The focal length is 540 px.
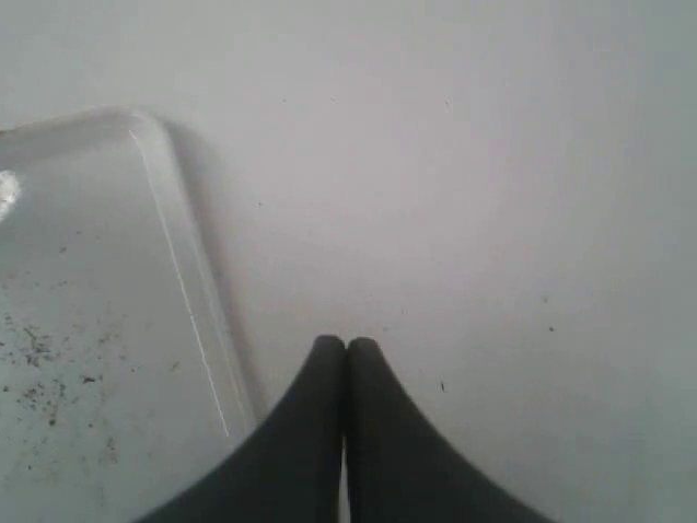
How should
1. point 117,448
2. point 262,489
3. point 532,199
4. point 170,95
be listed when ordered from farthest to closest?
point 532,199 > point 170,95 > point 117,448 > point 262,489

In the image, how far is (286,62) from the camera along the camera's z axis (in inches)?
12.80

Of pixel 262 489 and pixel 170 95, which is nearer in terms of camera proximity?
pixel 262 489

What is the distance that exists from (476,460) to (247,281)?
0.167 meters

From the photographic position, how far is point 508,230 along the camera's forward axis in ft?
1.095

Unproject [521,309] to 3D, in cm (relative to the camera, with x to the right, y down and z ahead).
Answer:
(10.5, 2.9, 33.0)

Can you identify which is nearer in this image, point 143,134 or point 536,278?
point 143,134

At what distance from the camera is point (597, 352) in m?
0.334

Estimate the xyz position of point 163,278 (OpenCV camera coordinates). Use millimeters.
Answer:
(-103, 9, 302)

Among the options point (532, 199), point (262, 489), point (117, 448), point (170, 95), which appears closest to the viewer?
point (262, 489)

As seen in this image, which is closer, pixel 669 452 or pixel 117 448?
pixel 117 448

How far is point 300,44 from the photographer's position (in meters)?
0.328

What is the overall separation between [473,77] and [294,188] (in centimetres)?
13.6

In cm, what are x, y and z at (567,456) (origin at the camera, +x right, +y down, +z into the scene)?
(12.8, 11.4, 32.5)

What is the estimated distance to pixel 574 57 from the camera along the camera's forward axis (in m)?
0.352

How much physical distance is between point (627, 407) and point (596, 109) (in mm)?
187

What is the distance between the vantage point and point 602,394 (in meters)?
0.331

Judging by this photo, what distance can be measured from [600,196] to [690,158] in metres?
0.071

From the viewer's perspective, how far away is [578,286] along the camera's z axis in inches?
13.23

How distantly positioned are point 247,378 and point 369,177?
0.447 feet

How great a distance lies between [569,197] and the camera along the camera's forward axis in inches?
13.43

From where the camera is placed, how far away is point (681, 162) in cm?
35.5

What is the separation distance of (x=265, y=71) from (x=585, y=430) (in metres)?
0.288
